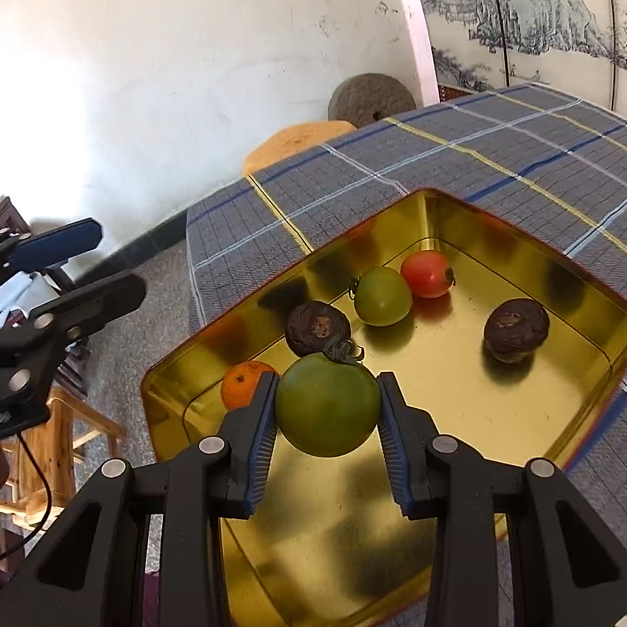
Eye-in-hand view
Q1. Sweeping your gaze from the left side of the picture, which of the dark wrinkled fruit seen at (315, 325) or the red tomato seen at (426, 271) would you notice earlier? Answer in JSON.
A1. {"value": "the dark wrinkled fruit"}

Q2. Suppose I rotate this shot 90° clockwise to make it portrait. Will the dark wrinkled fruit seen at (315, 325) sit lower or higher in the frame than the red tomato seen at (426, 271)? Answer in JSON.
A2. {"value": "higher"}

